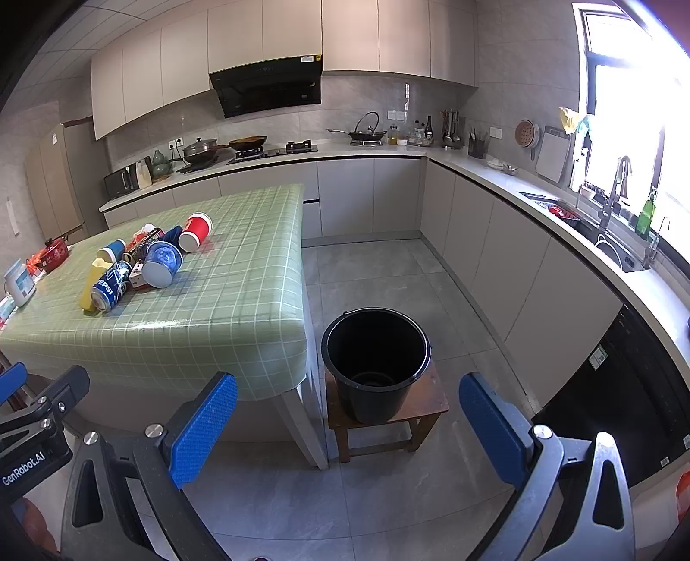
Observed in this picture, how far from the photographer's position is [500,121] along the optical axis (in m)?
1.467

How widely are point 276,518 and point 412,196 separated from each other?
2.265 m

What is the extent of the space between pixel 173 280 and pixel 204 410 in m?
0.463

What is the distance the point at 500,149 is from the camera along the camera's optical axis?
1581 mm

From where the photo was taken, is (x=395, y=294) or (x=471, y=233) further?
(x=395, y=294)

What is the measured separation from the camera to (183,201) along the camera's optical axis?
1.729 metres

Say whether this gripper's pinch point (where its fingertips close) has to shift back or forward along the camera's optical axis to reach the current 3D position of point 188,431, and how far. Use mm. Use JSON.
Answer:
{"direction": "back", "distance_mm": 60}

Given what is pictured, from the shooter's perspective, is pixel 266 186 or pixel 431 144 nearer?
pixel 266 186

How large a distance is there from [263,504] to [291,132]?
260.7 cm

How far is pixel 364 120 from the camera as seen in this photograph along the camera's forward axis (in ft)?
6.325

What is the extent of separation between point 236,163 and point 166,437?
2.074m

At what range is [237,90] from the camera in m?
1.539

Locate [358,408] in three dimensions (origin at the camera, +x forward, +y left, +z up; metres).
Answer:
(0.585, -0.026, -0.257)

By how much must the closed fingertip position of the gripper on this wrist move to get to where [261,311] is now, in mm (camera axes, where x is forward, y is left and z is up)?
(237, 123, 17)

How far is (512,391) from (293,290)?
4.168 feet

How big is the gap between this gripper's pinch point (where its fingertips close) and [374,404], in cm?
46.6

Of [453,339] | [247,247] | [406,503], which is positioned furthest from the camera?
[453,339]

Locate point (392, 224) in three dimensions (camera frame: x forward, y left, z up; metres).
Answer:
(2.173, -0.378, 0.625)

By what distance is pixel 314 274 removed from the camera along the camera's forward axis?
191.7 centimetres

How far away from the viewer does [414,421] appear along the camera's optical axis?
0.911 metres

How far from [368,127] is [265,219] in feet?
6.239

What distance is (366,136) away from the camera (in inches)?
75.04

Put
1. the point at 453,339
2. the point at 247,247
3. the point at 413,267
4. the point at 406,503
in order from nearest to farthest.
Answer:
the point at 247,247 → the point at 406,503 → the point at 453,339 → the point at 413,267

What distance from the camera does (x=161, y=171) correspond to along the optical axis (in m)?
1.793

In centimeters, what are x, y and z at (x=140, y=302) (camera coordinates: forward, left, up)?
(38.7, 38.9, -0.9)

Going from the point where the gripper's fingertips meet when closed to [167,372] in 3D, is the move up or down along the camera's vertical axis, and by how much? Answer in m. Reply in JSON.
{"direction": "down", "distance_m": 0.088}

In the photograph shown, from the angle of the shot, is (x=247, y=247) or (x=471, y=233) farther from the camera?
(x=471, y=233)
